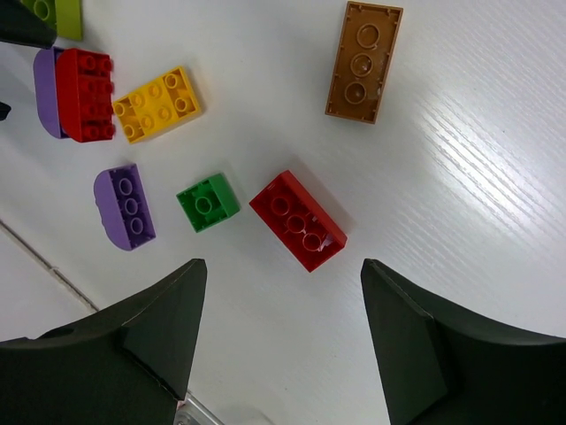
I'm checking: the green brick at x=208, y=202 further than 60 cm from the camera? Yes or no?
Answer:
No
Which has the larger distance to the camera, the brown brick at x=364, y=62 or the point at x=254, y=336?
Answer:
point at x=254, y=336
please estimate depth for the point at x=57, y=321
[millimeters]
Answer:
352
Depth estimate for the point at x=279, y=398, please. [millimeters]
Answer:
306
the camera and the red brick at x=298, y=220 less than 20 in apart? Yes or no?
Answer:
Yes
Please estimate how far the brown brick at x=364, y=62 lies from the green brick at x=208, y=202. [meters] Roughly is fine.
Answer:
0.14
